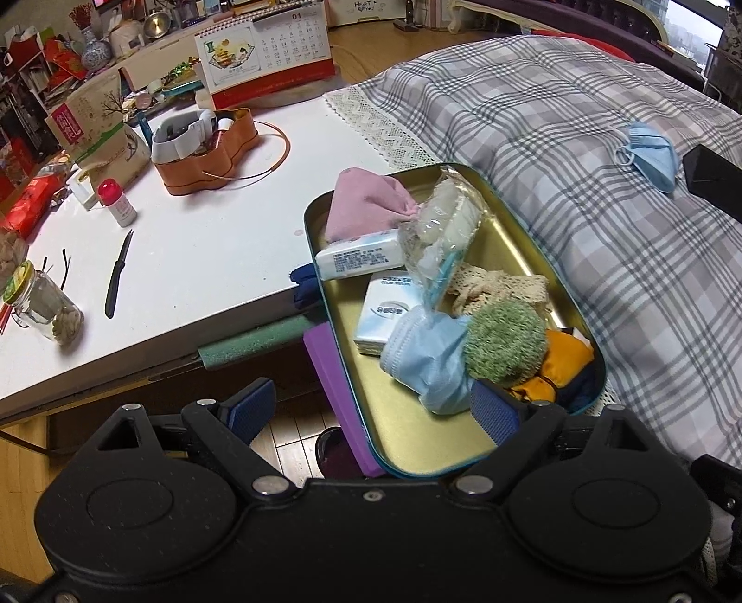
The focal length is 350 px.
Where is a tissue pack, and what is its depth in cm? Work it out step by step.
Location: (374, 252)
Endpoints: (316, 264), (400, 247)
Size in the image = √((400 − 316)² + (264 − 247)²) = 86 px
Physical size ≈ 7.1 cm
Distance from the camera = focal length × physical size / size in the image = 350 × 7.1 / 86 = 28.9 cm
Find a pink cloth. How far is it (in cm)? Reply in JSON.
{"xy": [369, 202], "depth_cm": 31.4}
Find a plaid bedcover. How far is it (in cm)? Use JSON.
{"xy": [529, 109], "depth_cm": 34.7}
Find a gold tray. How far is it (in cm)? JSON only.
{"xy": [416, 442], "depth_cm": 24.2}
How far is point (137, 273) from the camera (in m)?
0.375
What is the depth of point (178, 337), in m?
0.340
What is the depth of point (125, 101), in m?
0.650
